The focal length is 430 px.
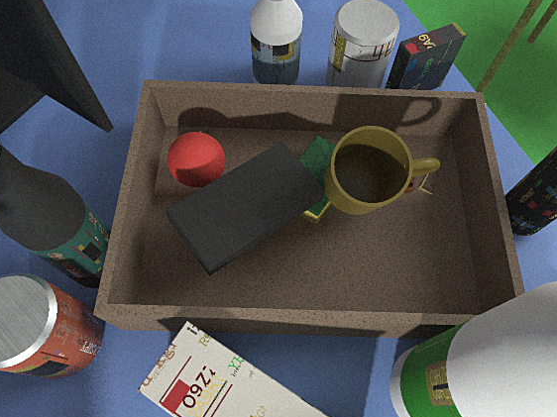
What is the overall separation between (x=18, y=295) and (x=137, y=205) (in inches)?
5.49

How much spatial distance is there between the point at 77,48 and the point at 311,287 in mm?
461

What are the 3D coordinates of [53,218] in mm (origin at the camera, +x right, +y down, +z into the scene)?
(-171, 8, 333)

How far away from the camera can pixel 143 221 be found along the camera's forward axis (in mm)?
470

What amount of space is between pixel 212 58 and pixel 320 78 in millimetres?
152

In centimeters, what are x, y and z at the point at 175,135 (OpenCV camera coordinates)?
(-12.7, -9.1, 54.0)

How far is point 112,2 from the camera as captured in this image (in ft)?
2.11

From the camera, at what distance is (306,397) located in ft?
1.36

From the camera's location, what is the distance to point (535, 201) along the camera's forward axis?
429 mm

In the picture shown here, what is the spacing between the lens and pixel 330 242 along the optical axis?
48.1 centimetres

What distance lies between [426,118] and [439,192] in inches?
3.55

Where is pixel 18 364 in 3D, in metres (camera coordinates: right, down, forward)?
(-0.196, 0.118, 0.331)

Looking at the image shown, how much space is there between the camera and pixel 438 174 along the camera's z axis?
0.52 metres

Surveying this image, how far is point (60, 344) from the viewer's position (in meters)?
0.36

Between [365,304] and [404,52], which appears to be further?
[404,52]

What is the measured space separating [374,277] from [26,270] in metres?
0.37

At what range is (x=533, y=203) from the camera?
433 millimetres

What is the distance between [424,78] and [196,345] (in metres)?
0.42

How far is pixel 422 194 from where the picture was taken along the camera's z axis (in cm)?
50.7

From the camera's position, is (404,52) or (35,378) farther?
(404,52)

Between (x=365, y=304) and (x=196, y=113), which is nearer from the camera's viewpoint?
(x=365, y=304)
